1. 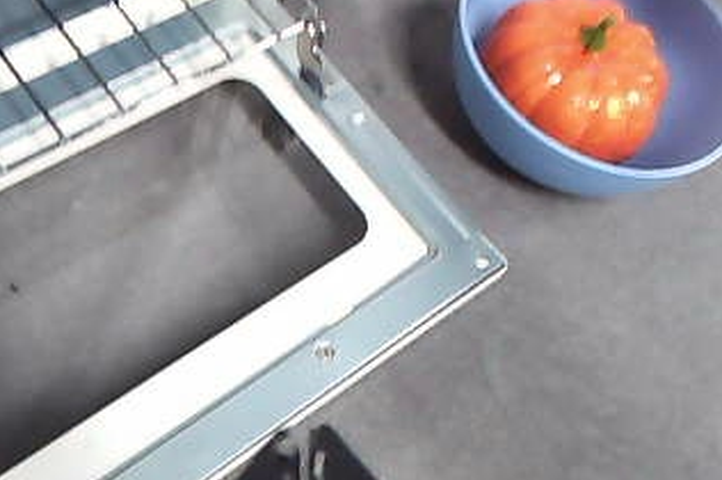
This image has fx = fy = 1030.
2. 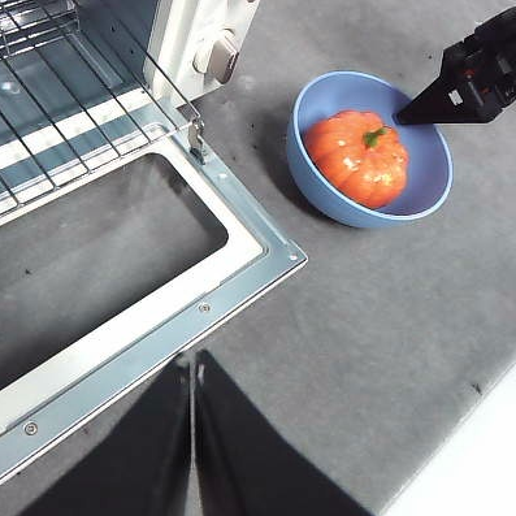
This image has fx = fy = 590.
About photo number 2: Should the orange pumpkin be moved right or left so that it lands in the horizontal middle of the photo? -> Left.
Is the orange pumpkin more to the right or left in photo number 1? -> Right.
